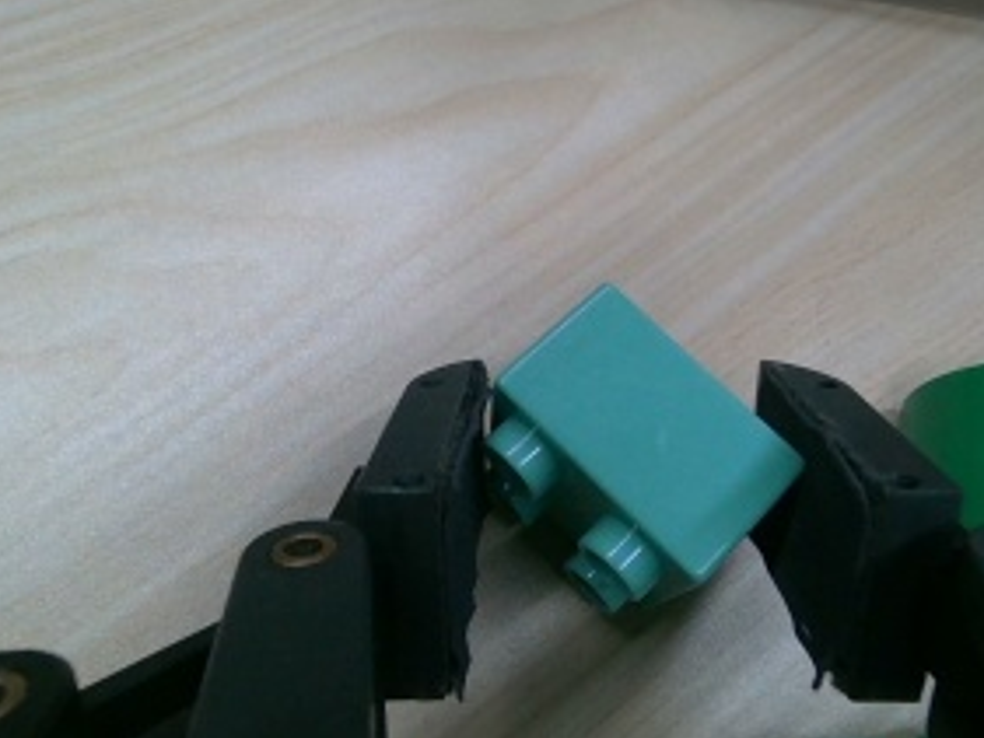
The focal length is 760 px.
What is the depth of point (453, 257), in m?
0.13
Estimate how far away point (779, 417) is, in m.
0.09
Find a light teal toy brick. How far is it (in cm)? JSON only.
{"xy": [635, 459], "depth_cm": 8.1}
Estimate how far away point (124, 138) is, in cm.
12.5
